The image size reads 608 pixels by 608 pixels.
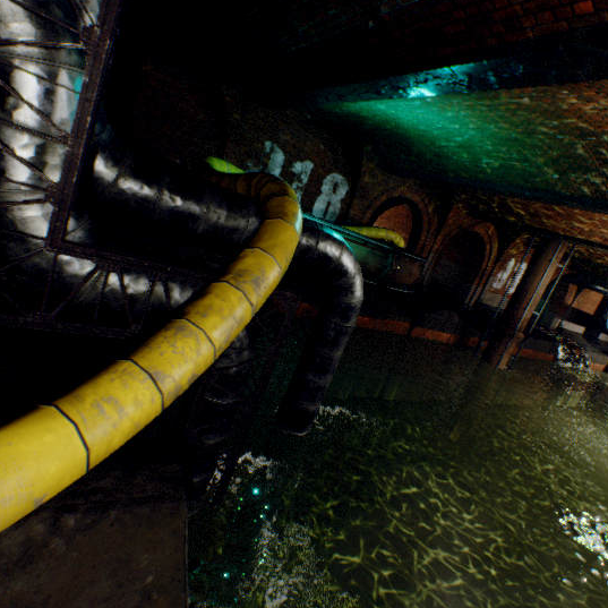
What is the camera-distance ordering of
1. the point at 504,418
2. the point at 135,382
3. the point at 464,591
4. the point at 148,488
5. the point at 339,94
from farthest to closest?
the point at 504,418, the point at 464,591, the point at 339,94, the point at 148,488, the point at 135,382

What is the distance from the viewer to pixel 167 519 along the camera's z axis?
2376 millimetres

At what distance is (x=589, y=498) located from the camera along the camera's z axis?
16.4 meters

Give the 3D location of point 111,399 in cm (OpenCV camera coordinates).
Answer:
(-102, 50, 203)

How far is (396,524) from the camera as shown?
10.8m

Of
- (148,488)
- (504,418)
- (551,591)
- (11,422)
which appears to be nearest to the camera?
(11,422)

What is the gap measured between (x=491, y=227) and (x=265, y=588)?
17.0 metres

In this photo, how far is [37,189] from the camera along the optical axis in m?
2.45

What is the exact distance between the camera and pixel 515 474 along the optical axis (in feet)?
52.1

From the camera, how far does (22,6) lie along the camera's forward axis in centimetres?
212

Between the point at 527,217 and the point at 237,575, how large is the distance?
1297 cm

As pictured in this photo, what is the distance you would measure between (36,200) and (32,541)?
1.99 m

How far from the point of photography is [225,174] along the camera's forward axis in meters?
5.37

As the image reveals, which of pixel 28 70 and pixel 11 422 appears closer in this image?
pixel 11 422

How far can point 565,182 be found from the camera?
6775mm

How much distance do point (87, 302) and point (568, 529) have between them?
17923 mm

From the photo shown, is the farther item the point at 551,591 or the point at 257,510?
the point at 551,591

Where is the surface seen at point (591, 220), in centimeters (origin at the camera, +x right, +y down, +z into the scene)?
(808, -237, 958)

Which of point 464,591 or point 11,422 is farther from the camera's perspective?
point 464,591

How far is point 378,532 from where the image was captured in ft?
33.3

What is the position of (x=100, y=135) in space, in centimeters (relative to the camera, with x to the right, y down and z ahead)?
(-188, -158, 339)

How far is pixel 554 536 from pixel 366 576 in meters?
8.56

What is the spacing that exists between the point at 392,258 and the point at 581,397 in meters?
25.3
